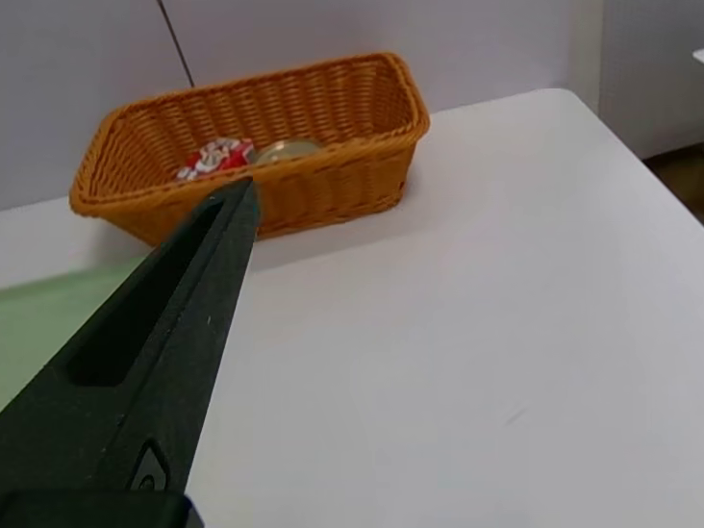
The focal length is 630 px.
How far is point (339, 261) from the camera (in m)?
0.522
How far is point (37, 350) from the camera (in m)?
0.466
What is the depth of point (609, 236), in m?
0.510
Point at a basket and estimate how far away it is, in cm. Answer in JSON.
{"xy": [341, 102], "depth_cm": 65.1}
